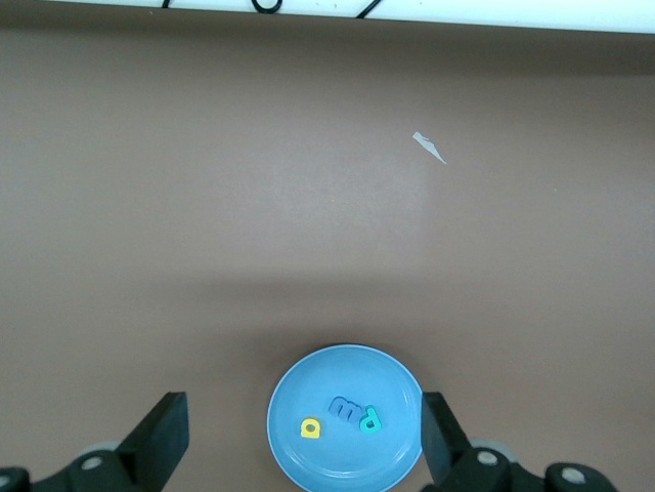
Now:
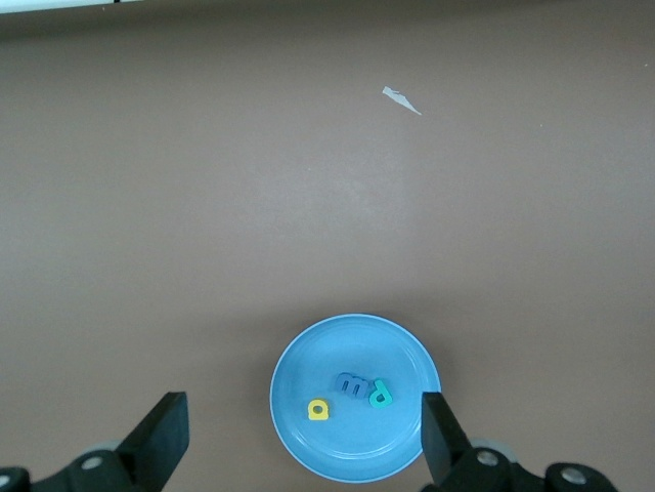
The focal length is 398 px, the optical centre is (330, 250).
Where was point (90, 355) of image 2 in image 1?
[96, 351]
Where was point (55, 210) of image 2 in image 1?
[77, 206]
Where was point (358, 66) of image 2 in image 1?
[393, 107]
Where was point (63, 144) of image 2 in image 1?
[93, 141]
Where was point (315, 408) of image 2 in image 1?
[308, 426]
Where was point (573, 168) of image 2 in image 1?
[577, 234]
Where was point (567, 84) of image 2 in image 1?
[584, 154]
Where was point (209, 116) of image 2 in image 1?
[241, 135]
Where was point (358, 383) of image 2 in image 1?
[352, 408]
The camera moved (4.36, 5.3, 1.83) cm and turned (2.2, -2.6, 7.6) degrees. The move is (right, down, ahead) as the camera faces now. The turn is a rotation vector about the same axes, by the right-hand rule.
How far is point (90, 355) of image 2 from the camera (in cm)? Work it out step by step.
Same point in image 1: (96, 351)
Lens distortion: small
Corrected for the turn = (96, 351) rotated by (-2.2, 2.6, -7.6) degrees = (133, 393)
Parallax in x = 133 - 90 = 43 px
Pixels from centre = 133 - 330 = -197 px
Depth = (focal length * move right - pixels from centre * move ahead) / parallax = (398 * 4.36 - (-197) * 1.83) / 43 = (1735.28 - (-360.51)) / 43 = 2095.79 / 43 = 48.7 cm
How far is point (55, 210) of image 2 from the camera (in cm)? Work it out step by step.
Same point in image 1: (77, 206)
Lens distortion: small
Corrected for the turn = (77, 206) rotated by (-2.2, 2.6, -7.6) degrees = (100, 254)
Parallax in x = 100 - 55 = 45 px
Pixels from centre = 100 - 330 = -230 px
Depth = (focal length * move right - pixels from centre * move ahead) / parallax = (398 * 4.36 - (-230) * 1.83) / 45 = (1735.28 - (-420.9)) / 45 = 2156.18 / 45 = 47.9 cm
